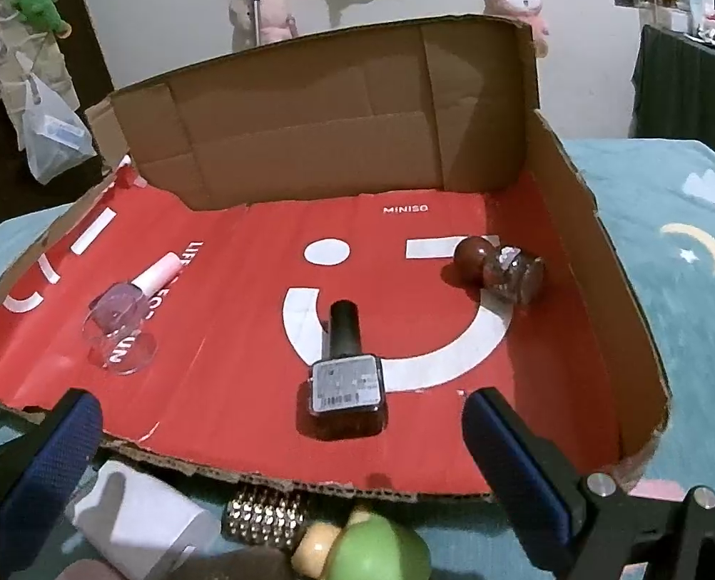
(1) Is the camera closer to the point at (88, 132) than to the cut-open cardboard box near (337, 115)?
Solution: no
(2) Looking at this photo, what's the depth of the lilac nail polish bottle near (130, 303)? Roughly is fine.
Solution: roughly 10 in
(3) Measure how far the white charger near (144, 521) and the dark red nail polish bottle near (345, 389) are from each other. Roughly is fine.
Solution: roughly 4 in
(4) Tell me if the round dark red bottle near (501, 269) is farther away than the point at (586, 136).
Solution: no
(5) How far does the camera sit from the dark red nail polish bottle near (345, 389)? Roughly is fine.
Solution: roughly 7 in
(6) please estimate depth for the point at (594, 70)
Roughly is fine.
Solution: roughly 43 in
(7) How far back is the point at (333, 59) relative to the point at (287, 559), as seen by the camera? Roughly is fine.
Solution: roughly 6 in
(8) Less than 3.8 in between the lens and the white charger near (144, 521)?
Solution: no
